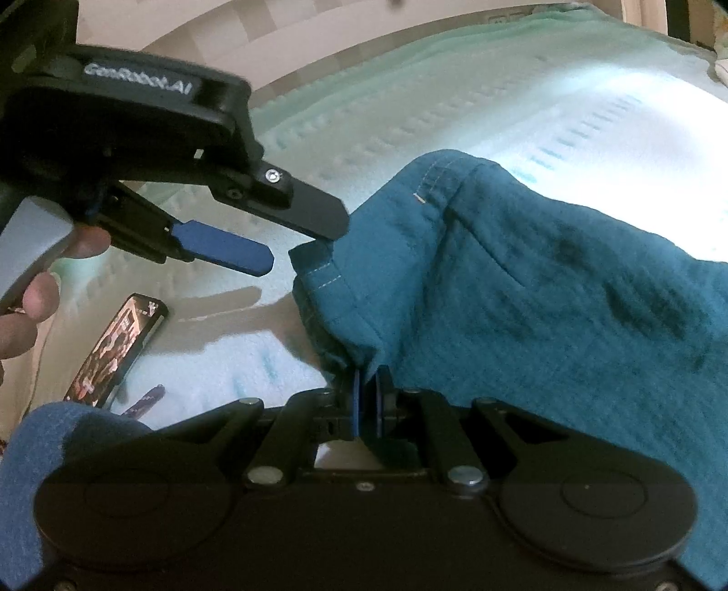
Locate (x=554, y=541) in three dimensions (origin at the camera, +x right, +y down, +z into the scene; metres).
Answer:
(0.028, 0.036, 0.036)

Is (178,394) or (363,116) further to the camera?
(363,116)

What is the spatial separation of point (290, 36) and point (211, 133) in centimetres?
47.2

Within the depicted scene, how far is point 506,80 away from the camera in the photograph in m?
0.32

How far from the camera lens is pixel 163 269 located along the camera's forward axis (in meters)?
0.28

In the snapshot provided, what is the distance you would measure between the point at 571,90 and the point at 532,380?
348mm

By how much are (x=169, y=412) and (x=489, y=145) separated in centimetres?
30.9

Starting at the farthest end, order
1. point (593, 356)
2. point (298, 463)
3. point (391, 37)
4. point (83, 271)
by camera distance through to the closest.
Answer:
point (391, 37) → point (83, 271) → point (593, 356) → point (298, 463)

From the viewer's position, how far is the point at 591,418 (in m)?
0.11

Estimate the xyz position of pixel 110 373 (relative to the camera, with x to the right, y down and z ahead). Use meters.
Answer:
(-0.205, 0.056, 0.208)

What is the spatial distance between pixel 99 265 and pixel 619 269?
54.3 centimetres

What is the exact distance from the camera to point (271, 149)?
35.9 centimetres

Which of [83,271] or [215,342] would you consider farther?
[83,271]

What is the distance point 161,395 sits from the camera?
7.49 inches

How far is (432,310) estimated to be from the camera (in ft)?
0.54

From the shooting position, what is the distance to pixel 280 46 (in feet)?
1.26

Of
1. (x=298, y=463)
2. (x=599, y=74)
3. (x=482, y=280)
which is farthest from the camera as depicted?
(x=599, y=74)

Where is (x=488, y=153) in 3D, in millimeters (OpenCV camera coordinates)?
(95, -120, 241)

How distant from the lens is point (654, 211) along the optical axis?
0.16 m

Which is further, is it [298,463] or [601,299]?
[601,299]

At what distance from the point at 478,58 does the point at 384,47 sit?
164 millimetres

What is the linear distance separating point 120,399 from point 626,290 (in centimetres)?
33.6

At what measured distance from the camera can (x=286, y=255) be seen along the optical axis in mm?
238
